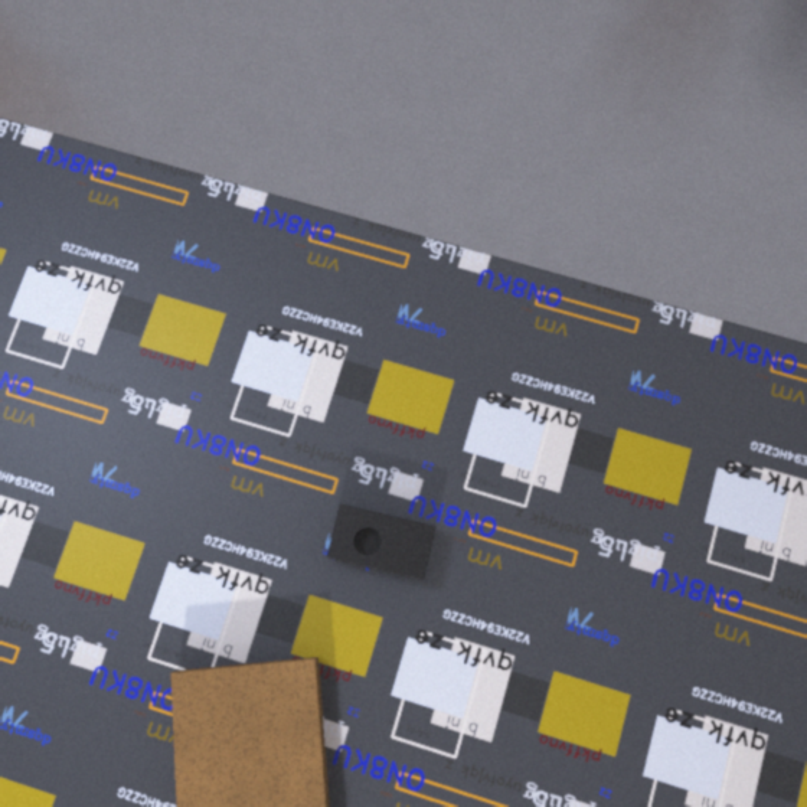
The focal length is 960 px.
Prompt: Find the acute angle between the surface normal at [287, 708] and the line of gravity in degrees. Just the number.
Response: 0

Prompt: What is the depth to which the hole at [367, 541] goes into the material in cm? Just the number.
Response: 1.3

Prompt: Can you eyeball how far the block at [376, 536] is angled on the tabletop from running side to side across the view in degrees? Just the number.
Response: 13

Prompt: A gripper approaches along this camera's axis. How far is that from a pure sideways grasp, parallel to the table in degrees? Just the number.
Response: 78

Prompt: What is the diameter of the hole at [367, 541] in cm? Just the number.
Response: 2.4

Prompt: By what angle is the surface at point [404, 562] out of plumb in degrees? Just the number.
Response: 90

